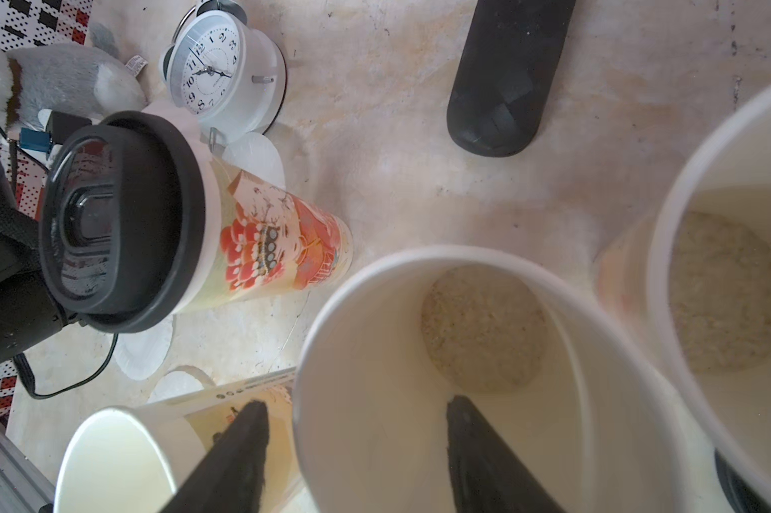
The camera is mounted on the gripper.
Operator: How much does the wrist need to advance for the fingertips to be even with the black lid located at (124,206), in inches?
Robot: Roughly 2.0 in ahead of the tips.
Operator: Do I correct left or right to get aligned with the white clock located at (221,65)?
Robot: Pretty sure it's left.
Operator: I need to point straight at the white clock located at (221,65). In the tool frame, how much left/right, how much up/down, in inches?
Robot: Go 5.1 in to the left and 3.2 in up.
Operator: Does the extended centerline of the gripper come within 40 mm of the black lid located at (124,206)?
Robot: no
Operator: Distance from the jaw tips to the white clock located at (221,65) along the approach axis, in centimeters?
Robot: Around 29.6 cm to go.
